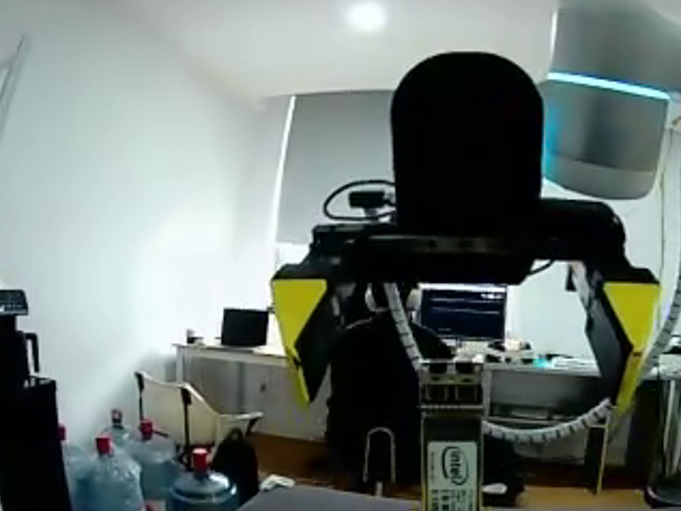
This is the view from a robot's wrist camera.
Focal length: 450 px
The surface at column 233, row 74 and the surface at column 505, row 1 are 189 cm apart.
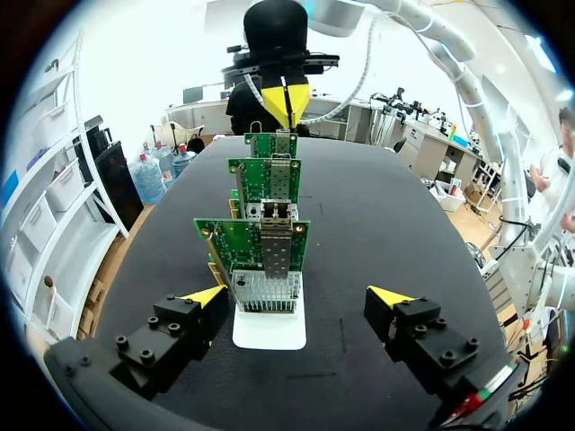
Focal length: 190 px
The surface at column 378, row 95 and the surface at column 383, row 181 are 226 cm apart.
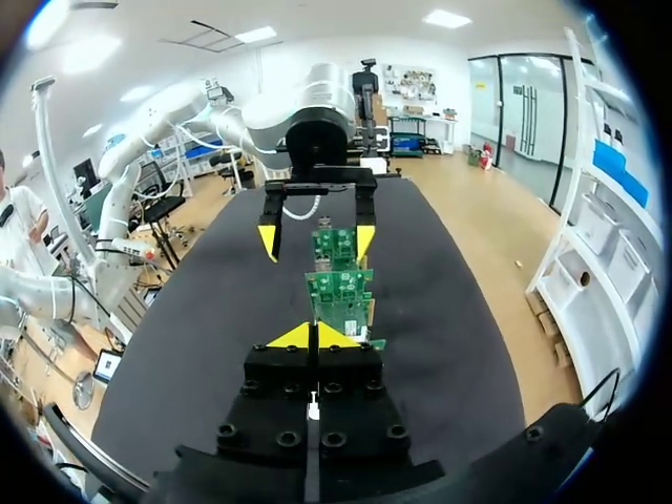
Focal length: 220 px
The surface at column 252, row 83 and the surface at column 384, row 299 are 445 cm apart.
